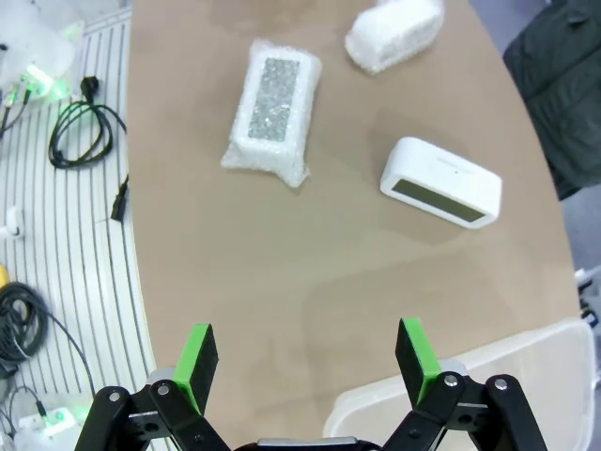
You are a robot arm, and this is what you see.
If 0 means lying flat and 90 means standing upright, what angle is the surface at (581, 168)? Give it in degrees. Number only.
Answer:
90
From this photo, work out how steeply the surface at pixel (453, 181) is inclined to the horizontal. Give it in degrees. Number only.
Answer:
1
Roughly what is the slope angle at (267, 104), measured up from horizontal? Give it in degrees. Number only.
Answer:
2
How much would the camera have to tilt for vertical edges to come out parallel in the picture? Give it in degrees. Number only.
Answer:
79
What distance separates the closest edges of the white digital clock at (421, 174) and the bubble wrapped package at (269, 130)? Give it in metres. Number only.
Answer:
0.08
